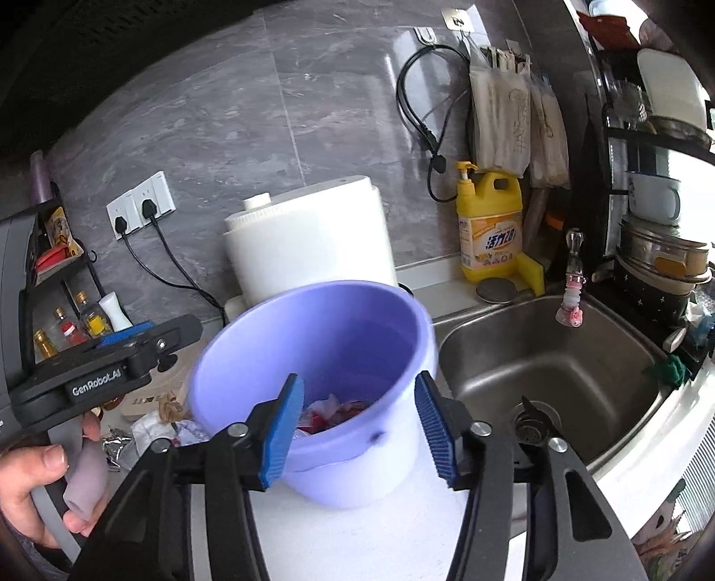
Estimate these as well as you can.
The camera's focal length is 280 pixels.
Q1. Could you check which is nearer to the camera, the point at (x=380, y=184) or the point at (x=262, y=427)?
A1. That would be the point at (x=262, y=427).

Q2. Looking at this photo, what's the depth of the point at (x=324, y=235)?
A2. The depth is 278 mm.

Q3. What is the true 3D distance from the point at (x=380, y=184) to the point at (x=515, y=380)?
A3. Best guess: 470 mm.

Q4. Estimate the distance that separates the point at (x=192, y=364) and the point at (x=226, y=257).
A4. ~222 mm

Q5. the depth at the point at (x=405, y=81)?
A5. I'd say 379 mm.

